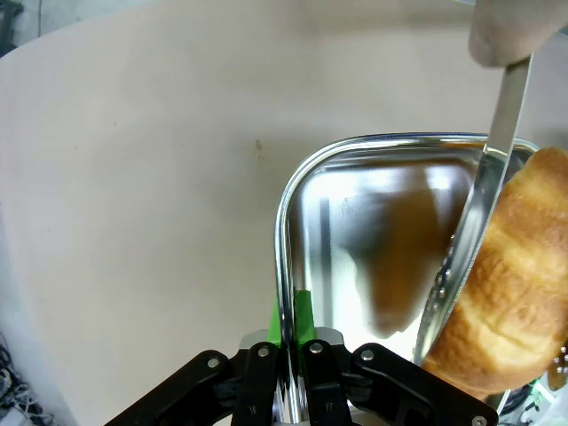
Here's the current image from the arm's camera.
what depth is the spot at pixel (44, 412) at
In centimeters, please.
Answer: Around 34.2 cm.
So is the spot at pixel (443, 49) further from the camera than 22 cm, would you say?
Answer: Yes
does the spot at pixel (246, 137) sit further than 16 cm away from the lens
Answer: Yes
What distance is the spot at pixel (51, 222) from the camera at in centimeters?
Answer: Somewhere near 28.9 cm.
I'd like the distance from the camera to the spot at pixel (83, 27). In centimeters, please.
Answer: That's 25.7 cm.
